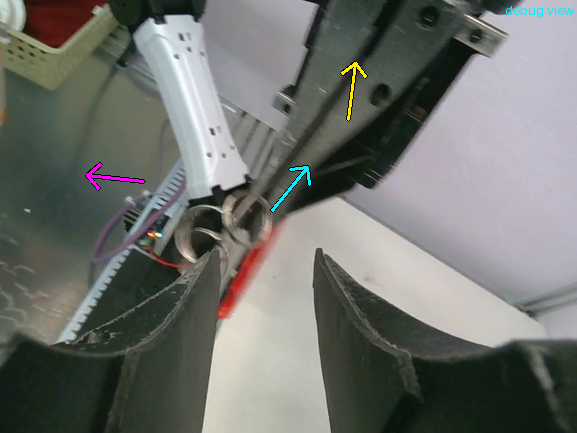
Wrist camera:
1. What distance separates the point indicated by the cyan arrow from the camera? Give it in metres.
0.166
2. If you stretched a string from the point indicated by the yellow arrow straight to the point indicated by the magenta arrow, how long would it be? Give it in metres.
0.470
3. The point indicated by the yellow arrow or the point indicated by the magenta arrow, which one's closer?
point indicated by the yellow arrow
